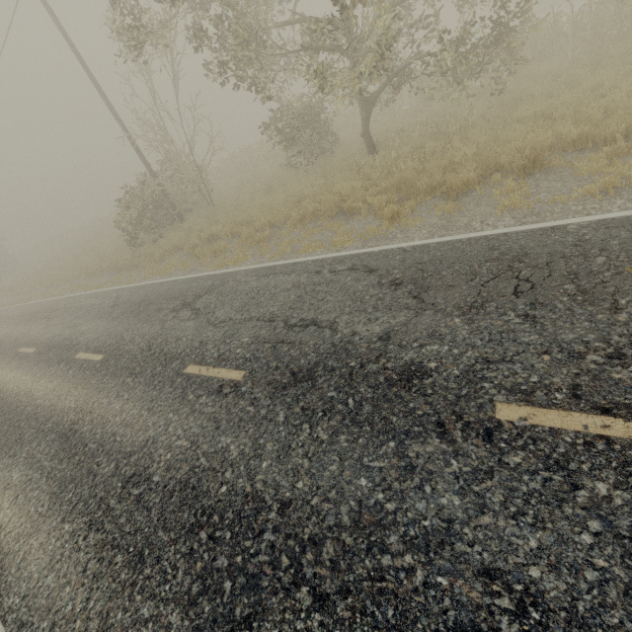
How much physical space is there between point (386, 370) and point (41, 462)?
616 cm

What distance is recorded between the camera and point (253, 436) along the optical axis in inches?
156

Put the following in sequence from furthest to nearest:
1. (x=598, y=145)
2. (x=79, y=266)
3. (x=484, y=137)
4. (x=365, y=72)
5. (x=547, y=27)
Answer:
(x=79, y=266) → (x=547, y=27) → (x=484, y=137) → (x=365, y=72) → (x=598, y=145)

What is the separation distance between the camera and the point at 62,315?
1283 centimetres

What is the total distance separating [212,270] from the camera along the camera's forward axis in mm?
10266

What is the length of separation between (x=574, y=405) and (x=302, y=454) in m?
2.63

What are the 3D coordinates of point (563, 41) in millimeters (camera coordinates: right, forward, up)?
(10391, 13273, 11511)

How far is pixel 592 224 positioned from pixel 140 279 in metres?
14.1

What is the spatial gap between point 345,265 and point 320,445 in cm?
402

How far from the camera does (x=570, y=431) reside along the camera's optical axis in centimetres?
264

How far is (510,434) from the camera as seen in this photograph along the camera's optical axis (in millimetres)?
2803

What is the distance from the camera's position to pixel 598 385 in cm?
282

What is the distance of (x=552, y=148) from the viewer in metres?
7.30

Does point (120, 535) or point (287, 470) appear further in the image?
point (120, 535)

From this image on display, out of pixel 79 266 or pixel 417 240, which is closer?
pixel 417 240

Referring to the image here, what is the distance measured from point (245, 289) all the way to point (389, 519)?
5.92m

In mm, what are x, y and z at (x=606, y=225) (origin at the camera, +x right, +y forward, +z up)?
(4084, 4438, 1269)

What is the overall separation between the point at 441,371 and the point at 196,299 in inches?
264

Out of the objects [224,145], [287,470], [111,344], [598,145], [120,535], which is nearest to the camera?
[287,470]

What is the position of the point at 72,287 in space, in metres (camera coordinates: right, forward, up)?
(-13.76, 17.86, 1.59)

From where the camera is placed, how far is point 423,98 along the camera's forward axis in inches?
611

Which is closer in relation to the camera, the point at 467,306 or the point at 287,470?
the point at 287,470

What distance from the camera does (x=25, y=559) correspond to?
13.4 ft
